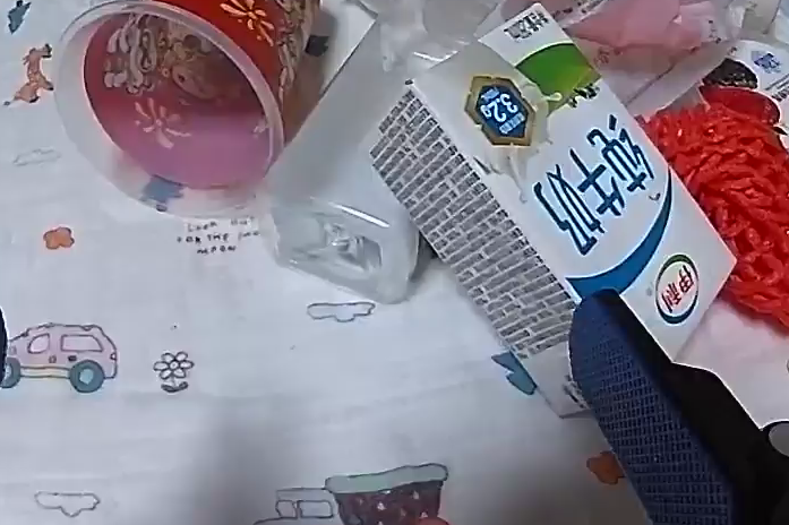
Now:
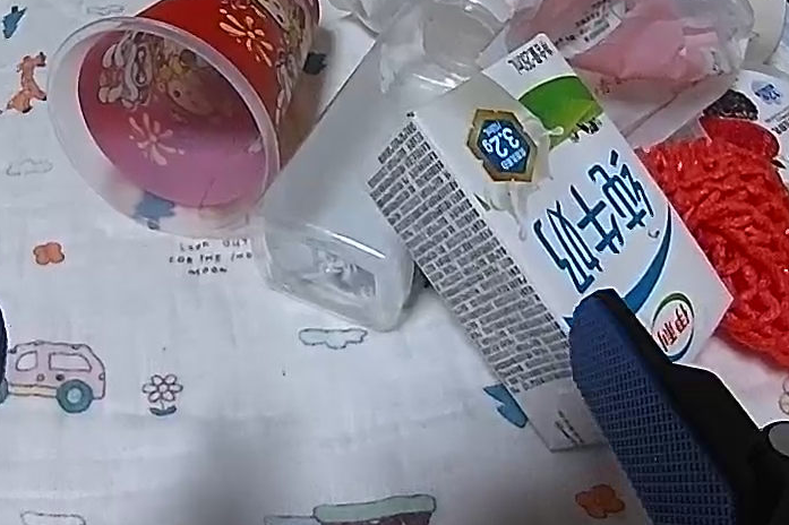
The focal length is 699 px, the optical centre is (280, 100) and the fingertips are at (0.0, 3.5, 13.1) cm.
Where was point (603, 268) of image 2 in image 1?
[605, 230]
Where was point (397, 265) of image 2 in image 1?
[402, 235]
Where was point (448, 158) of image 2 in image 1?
[447, 124]
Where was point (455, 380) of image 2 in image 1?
[463, 350]
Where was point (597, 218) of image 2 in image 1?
[597, 181]
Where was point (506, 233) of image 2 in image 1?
[507, 196]
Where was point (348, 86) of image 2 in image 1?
[349, 64]
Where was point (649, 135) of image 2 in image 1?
[648, 103]
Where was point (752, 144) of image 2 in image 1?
[751, 110]
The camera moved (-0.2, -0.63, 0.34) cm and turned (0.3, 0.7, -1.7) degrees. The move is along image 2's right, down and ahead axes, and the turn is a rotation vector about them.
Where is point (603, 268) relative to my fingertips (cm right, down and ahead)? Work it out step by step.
In image 1: (605, 230)
Lens distortion: too large to triangulate
Depth ~ 17.0 cm
Right of the camera ~ 8.7 cm
Down from the camera ~ 4.5 cm
From the fingertips = (right, down, depth) - fingertips = (8.7, 4.5, 17.0) - (0.0, 3.5, 13.1) = (8.7, 1.0, 3.9) cm
Would closing now pinch that exact spot? no
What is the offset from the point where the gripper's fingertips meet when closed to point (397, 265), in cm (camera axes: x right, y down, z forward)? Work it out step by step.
In image 1: (402, 235)
Lens distortion: small
Without the rotation = (402, 235) rotated by (-0.3, -0.7, 1.7) degrees = (389, 242)
Disparity in y = 242 - 265 = -23 px
Pixels from centre = 242 - 100 = 142 px
Depth = (focal length * move down - pixels from centre * move ahead) / disparity = (699 * (-0.63) - 142 * 0.34) / (-23) = (-440.37 - 48.28) / (-23) = -488.65 / (-23) = 21.2 cm
Right of the camera ~ 3.7 cm
Down from the camera ~ 5.1 cm
From the fingertips = (right, down, depth) - fingertips = (3.7, 5.1, 21.2) - (0.0, 3.5, 13.1) = (3.7, 1.6, 8.1) cm
Would closing now pinch that exact spot? no
